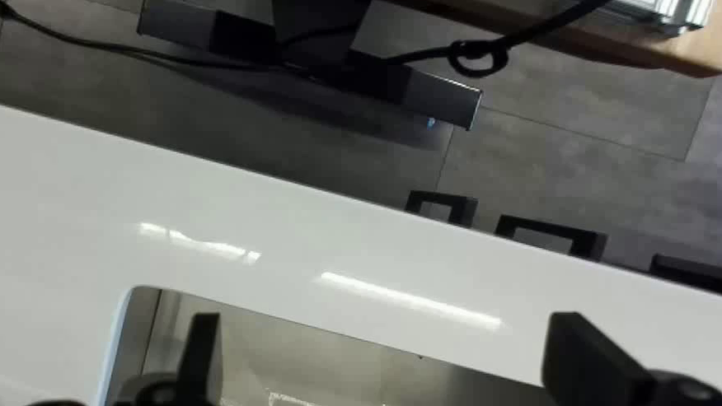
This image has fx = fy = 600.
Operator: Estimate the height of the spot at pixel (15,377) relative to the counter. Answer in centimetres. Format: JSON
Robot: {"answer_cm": 0.0}
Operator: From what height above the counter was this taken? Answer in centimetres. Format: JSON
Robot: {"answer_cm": 39.3}
